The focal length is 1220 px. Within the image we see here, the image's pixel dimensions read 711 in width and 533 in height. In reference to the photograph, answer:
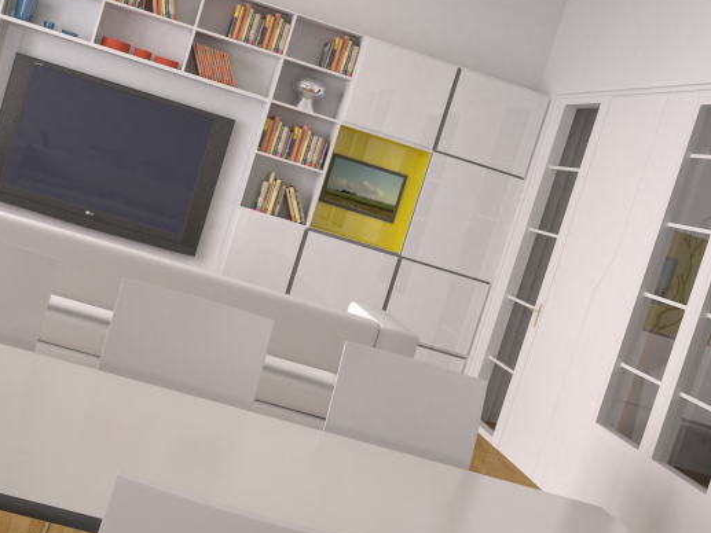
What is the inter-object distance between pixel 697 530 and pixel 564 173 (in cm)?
406

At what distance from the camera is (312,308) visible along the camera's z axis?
523cm

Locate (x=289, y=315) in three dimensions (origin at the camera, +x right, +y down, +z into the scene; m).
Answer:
(-0.28, 0.21, 5.21)

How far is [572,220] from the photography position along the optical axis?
26.6 feet

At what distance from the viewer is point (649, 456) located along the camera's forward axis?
6.14 metres

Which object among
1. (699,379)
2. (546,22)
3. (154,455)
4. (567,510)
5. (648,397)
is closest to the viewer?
(154,455)

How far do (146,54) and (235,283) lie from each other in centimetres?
410

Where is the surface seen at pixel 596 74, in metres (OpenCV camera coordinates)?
(1.65, -1.32, 8.47)

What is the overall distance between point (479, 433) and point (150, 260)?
4.10 meters

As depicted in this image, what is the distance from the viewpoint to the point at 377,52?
8980mm

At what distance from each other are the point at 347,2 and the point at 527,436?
143 inches

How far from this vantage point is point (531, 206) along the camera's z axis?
29.3ft

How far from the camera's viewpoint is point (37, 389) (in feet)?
9.14

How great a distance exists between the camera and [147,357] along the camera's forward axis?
141 inches

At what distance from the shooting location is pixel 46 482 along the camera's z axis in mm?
2128

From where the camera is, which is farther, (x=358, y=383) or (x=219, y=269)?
(x=219, y=269)

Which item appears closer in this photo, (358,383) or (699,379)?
(358,383)

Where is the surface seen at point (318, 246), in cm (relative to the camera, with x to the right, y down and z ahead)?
(-28, -15, 906)

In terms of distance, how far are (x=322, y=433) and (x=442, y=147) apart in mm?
6048

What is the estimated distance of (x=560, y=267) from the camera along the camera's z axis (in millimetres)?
8061

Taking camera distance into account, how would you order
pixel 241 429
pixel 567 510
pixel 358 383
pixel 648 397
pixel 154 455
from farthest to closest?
1. pixel 648 397
2. pixel 358 383
3. pixel 567 510
4. pixel 241 429
5. pixel 154 455

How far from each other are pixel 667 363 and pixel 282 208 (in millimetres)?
3838

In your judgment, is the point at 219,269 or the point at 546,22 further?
the point at 546,22
